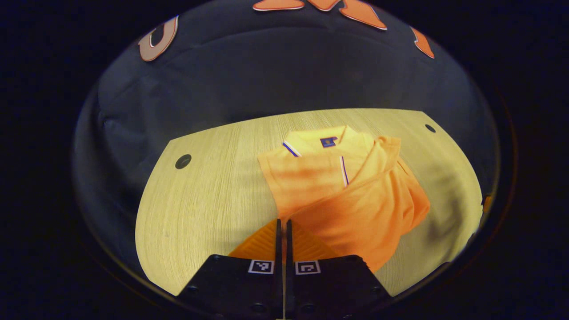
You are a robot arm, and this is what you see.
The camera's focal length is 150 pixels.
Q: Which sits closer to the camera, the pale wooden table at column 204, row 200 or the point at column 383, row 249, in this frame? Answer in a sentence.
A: Pretty sure it's the point at column 383, row 249.
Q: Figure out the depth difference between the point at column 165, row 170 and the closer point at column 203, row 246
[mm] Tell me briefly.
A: by 144 millimeters
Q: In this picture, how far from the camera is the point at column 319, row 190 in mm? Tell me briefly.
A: Depth: 226 millimeters.
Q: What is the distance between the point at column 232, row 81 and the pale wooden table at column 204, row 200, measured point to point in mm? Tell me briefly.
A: ~319 millimeters
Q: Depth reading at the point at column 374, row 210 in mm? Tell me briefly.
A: Approximately 181 millimeters.
